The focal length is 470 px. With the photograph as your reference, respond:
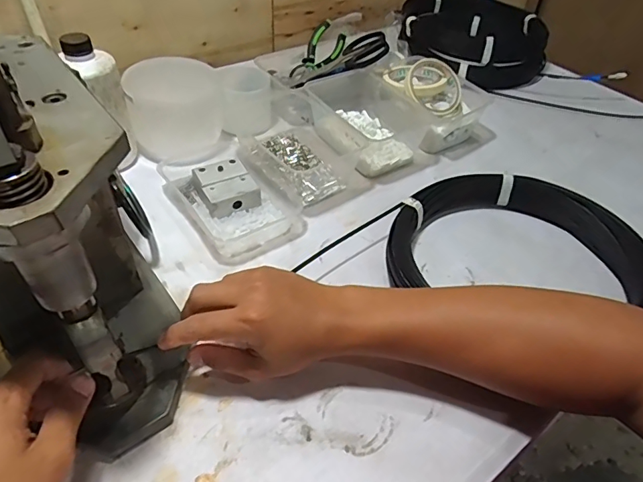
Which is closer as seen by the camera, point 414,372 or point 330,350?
point 330,350

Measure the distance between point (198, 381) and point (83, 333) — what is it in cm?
12.5

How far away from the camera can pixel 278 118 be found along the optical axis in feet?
2.388

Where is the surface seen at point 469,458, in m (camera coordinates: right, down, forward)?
(0.117, 0.172, 0.370)

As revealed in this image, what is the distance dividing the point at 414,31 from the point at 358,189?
1.343 ft

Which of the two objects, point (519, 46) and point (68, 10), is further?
point (519, 46)

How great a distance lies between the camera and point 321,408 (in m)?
0.401

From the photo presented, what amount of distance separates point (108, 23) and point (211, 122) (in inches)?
12.65

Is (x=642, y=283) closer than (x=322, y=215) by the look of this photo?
Yes

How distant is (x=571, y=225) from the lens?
55.8 centimetres

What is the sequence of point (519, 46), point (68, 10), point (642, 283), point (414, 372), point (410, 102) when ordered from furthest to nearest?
1. point (519, 46)
2. point (68, 10)
3. point (410, 102)
4. point (642, 283)
5. point (414, 372)

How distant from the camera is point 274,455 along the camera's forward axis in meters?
0.373

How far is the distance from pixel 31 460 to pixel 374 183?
0.472 m

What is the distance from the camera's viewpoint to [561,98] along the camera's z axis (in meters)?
0.803

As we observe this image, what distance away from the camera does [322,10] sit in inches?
40.57

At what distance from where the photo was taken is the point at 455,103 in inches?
27.13

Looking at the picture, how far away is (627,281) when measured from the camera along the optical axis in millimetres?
498

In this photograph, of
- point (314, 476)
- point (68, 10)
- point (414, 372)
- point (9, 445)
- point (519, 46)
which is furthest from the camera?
point (519, 46)

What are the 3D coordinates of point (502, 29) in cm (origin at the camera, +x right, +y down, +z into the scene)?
(37.3, -43.5, 93.3)

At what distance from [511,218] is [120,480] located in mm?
496

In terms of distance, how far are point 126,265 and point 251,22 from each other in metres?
0.717

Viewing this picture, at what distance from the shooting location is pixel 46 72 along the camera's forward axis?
1.133 ft

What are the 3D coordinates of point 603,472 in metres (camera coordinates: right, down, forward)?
(0.630, 0.516, 1.034)
